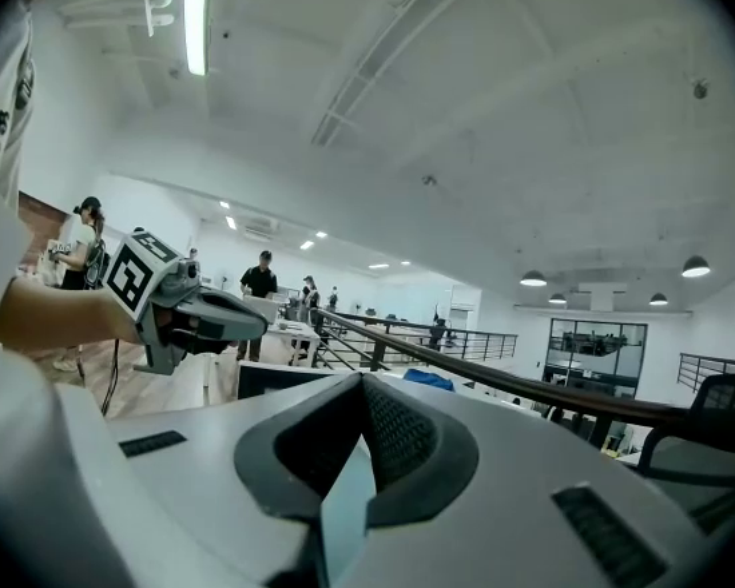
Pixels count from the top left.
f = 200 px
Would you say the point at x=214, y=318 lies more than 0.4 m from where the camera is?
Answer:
no
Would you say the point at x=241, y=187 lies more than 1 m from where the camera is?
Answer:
yes
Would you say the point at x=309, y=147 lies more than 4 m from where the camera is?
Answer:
no
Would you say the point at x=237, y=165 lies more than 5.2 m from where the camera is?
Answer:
no
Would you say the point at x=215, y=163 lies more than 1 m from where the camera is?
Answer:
yes
